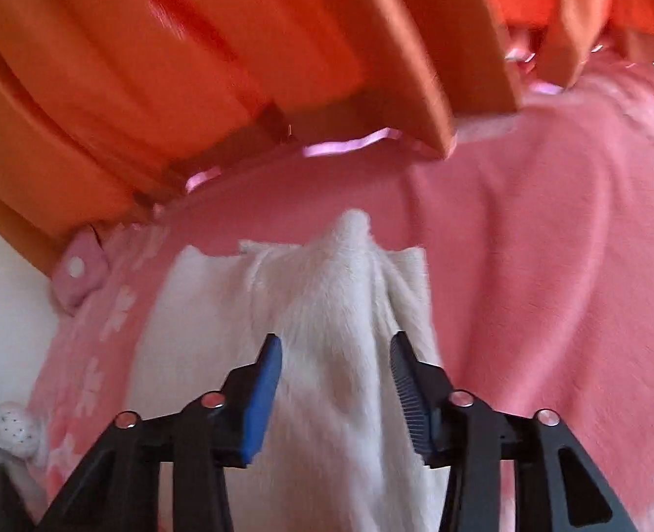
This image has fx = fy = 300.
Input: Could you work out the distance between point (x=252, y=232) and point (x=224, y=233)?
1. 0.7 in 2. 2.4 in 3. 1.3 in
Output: 2
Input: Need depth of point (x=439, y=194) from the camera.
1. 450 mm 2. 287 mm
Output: 2
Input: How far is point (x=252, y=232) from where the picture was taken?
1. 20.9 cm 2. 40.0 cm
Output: 2
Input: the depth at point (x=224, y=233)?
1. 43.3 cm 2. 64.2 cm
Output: 1
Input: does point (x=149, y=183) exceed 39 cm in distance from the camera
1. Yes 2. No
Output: 1
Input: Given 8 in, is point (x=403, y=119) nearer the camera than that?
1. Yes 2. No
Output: 2
